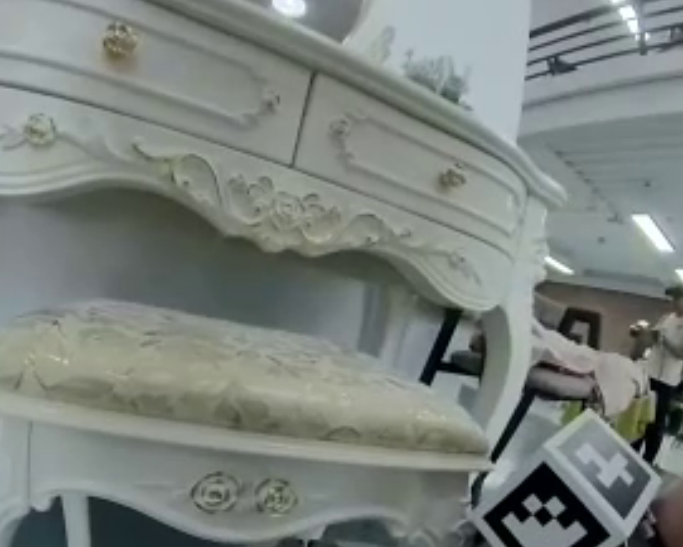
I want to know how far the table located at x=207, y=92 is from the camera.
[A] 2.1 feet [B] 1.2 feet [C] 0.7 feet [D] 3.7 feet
[B]
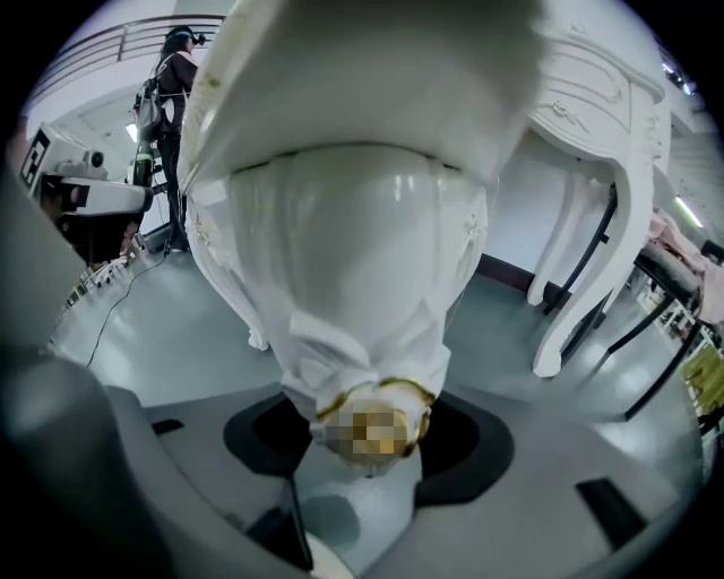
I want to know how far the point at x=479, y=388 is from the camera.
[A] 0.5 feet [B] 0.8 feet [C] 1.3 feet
[C]
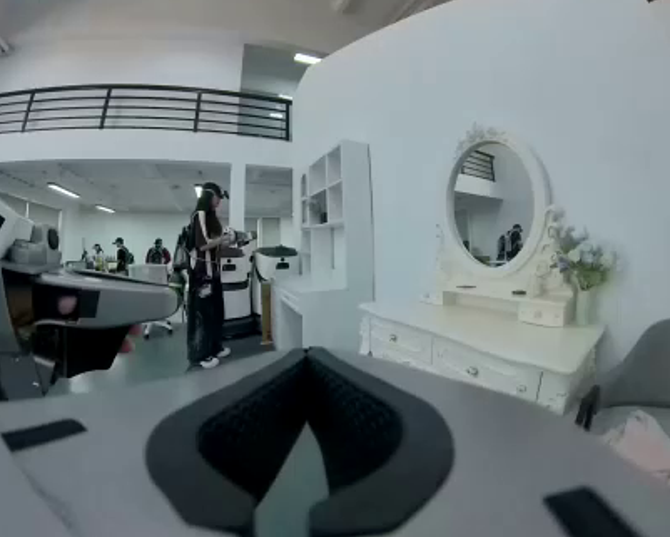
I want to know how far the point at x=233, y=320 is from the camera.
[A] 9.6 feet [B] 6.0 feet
[A]
